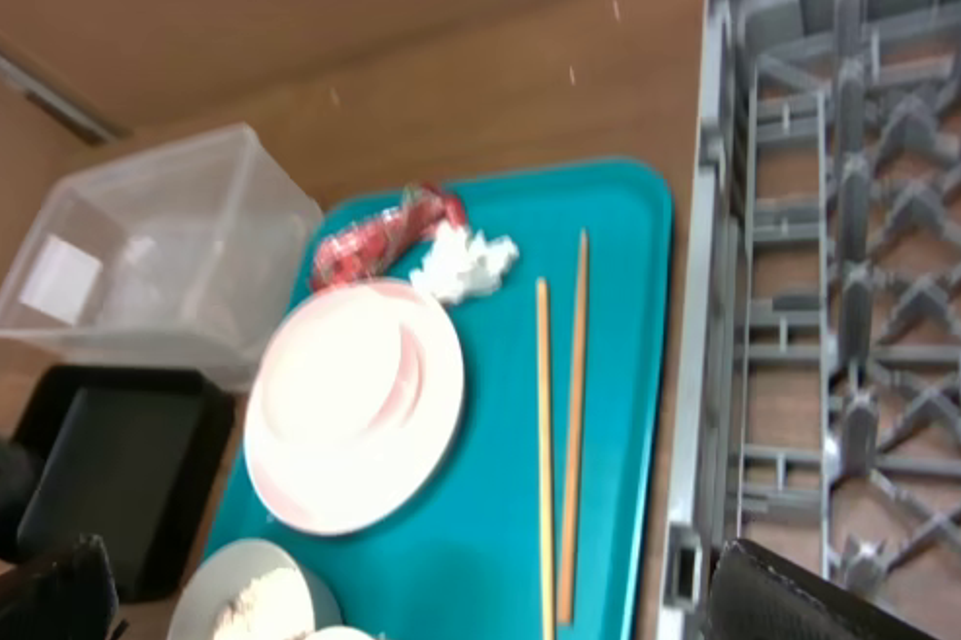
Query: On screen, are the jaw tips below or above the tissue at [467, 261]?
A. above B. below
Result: B.
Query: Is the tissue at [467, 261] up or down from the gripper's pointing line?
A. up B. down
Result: B.
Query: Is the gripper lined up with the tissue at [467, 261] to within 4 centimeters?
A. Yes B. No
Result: B.
